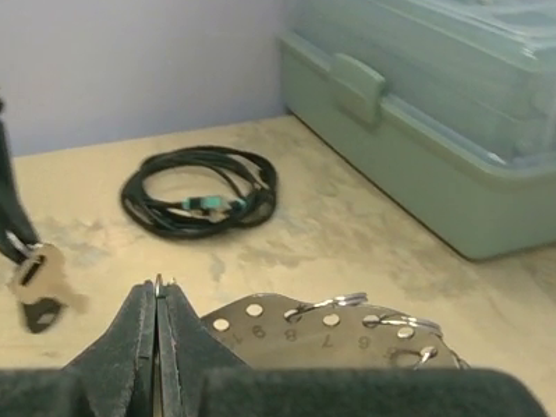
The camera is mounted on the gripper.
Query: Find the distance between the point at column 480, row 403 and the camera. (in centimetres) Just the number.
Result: 3.7
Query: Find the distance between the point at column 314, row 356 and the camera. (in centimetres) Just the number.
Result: 15.2
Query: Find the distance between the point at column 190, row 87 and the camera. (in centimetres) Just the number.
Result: 81.9
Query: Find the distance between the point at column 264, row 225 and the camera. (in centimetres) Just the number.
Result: 64.7
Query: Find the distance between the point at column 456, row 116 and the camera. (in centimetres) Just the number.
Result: 58.7
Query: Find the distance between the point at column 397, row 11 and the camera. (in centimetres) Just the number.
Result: 63.9
